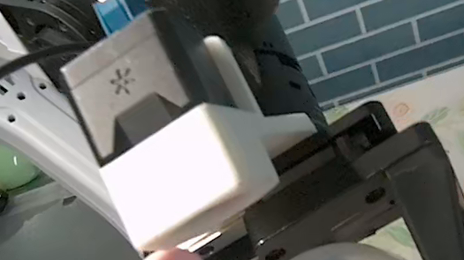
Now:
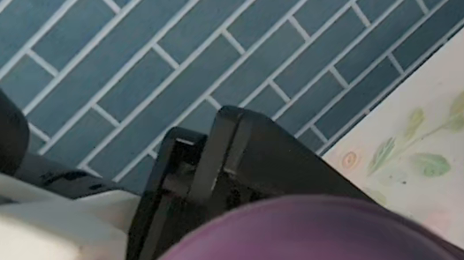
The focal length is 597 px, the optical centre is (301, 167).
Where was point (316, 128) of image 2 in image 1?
[375, 67]
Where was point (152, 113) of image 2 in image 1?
out of view
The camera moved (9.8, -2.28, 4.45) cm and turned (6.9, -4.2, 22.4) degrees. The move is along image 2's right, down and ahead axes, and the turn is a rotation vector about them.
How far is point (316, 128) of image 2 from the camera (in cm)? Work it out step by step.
Match in image 1: (375, 67)
Lens distortion: small, but non-square pixels can throw off triangulation
Estimated depth ≈ 73.5 cm
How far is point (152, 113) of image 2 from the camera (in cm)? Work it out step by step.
Match in image 1: out of view, so can't triangulate
Estimated depth ≈ 66.6 cm
